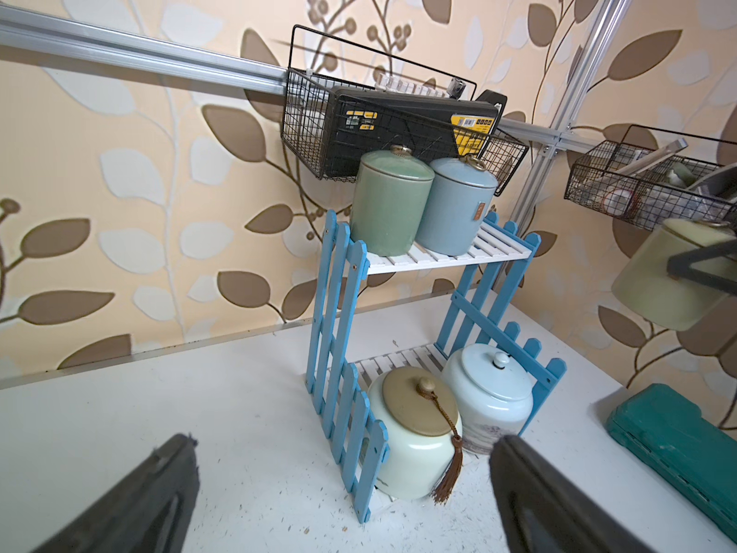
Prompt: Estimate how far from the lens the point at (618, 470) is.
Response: About 532 millimeters.

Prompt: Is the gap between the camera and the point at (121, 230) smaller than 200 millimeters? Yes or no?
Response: No.

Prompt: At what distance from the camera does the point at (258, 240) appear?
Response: The camera is 533 millimeters from the point at (258, 240).

